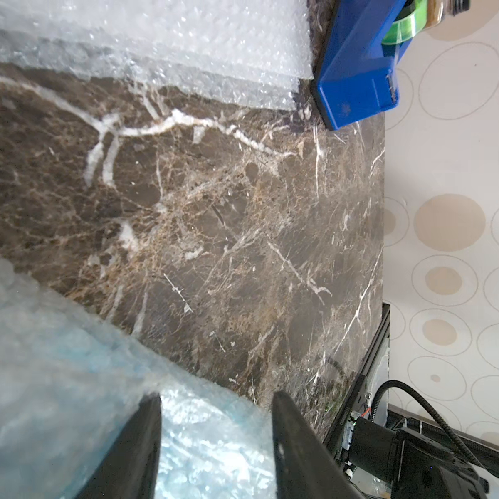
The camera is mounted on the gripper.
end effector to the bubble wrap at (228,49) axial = 5.6 inches.
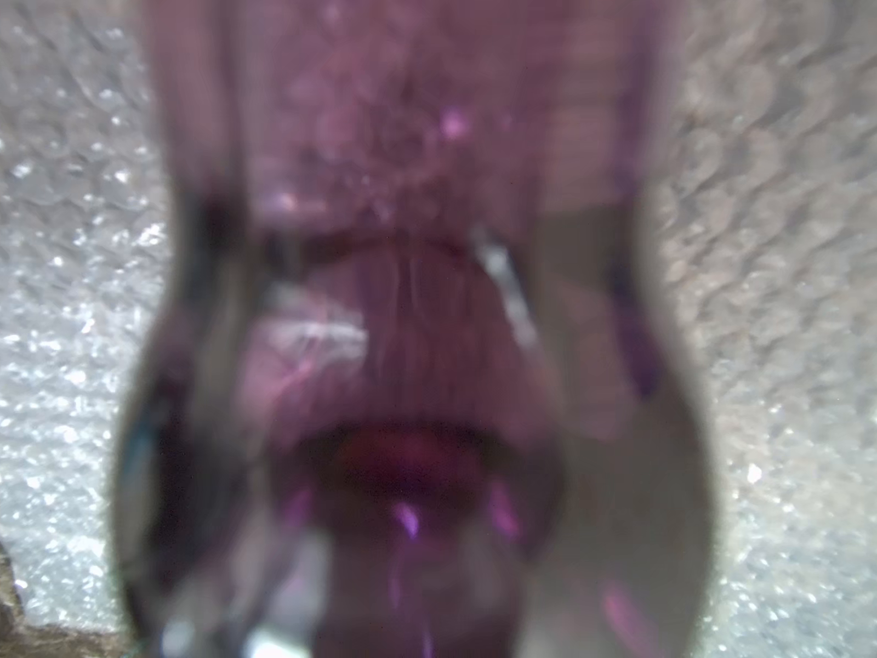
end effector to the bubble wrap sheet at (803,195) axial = 0.5 inches.
